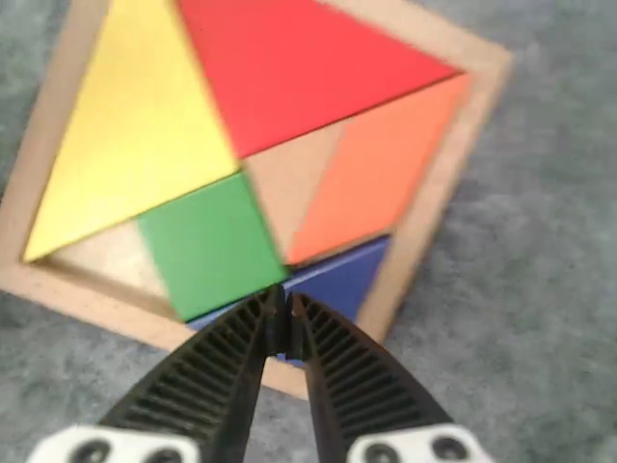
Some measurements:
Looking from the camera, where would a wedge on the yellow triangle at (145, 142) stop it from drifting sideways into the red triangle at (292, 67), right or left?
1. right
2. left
1
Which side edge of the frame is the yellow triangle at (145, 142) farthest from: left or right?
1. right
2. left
1
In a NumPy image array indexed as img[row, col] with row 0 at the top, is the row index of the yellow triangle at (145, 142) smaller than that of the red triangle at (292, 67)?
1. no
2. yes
1
